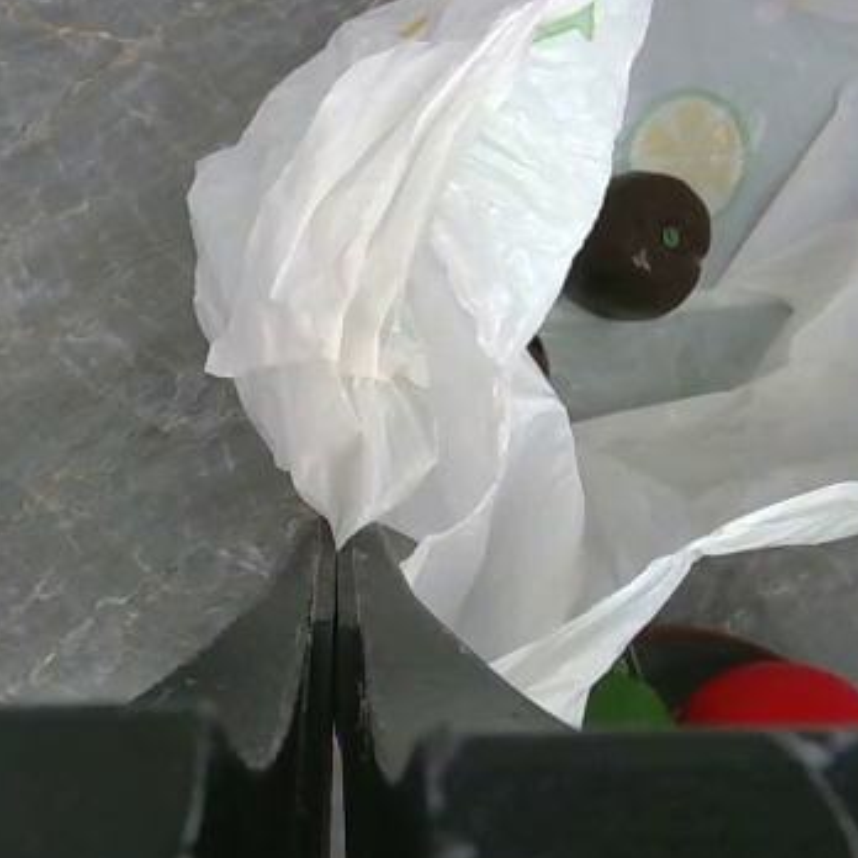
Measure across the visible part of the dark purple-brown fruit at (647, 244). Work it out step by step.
Actual span: about 6.3 cm
Opposite edges: (614, 318), (677, 179)
Span in pixels = sqrt((677 - 614)^2 + (318 - 179)^2) = 153 px
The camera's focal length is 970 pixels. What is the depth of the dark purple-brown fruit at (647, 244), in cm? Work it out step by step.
Depth = focal length * actual span / span in pixels = 970 * 6.3 / 153 = 39.9 cm
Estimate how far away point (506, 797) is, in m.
0.032
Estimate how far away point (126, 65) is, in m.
0.440
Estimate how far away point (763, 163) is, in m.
0.444
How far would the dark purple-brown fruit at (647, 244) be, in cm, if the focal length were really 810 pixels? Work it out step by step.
Depth = focal length * actual span / span in pixels = 810 * 6.3 / 153 = 33.4 cm
